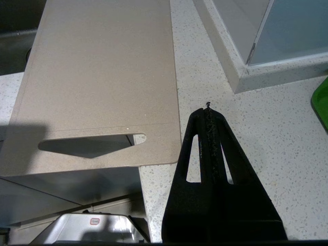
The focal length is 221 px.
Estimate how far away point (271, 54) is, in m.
0.318
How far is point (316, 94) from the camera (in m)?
0.341
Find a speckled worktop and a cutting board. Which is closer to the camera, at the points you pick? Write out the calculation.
Speckled worktop: at (273, 153), depth ≈ 31.6 cm
Cutting board: at (102, 74), depth ≈ 38.2 cm
Compare the depths: 31.6 < 38.2
Closer: speckled worktop
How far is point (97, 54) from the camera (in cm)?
40.2
